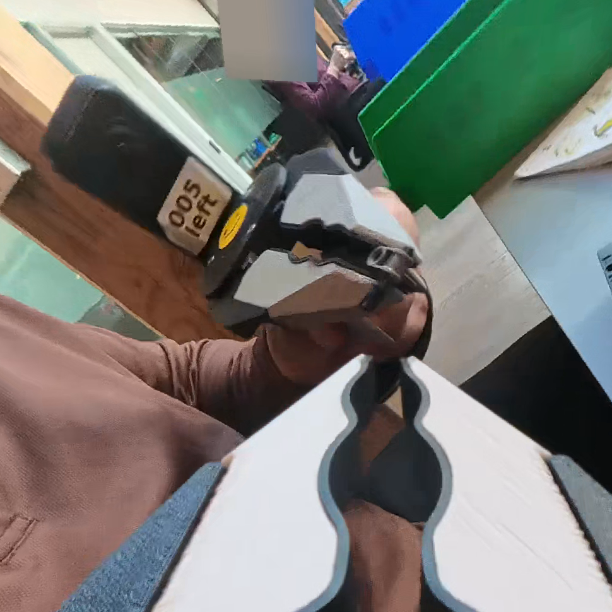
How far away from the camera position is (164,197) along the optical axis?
279 mm

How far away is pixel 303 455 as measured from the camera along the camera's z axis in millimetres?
95

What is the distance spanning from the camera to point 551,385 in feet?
1.28

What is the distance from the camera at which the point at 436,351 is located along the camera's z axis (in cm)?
176.5

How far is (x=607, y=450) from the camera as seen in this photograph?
33.5 cm

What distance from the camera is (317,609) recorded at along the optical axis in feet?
0.20

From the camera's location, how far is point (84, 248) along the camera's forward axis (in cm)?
86.9

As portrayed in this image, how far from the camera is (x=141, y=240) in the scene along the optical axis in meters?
0.85

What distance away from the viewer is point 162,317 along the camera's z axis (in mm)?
905
